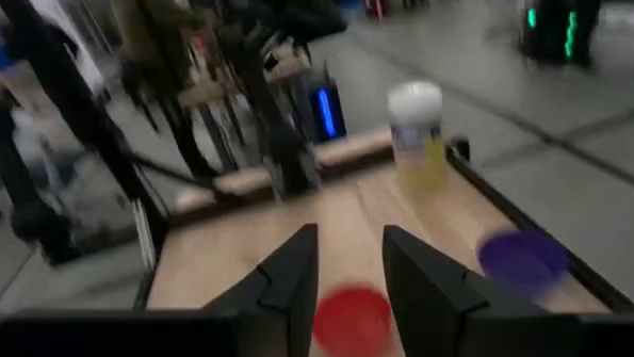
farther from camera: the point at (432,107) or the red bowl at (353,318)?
point at (432,107)
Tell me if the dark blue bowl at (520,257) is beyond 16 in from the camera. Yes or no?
Yes
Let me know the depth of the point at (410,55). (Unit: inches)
167.4
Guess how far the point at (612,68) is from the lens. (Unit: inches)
110.5
